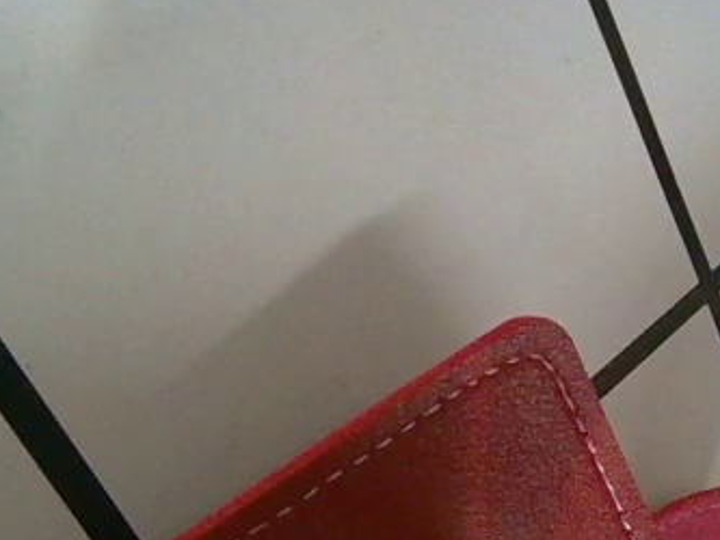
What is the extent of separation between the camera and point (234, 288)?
10.2 centimetres

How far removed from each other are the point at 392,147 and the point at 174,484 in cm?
5.0

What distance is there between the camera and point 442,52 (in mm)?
118

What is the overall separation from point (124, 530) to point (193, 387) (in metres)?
0.02

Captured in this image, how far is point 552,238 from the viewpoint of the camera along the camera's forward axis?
0.13 m

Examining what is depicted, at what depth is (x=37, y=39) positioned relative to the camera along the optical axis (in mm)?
94

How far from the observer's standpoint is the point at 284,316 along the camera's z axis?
10.4 cm

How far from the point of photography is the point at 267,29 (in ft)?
0.35

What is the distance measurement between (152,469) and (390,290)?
1.45 inches

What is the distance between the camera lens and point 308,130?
0.11m

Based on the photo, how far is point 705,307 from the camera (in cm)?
14.2

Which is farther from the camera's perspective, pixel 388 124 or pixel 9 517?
pixel 388 124

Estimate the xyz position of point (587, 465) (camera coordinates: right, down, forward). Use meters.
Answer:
(0.025, 0.022, 0.092)

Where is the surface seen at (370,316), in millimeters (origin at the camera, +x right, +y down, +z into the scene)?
(2, 6, 110)

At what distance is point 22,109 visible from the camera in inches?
3.63

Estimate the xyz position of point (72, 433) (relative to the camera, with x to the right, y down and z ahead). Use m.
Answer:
(-0.030, 0.017, 0.092)

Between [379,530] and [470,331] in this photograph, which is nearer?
[379,530]

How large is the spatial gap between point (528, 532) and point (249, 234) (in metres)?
0.05
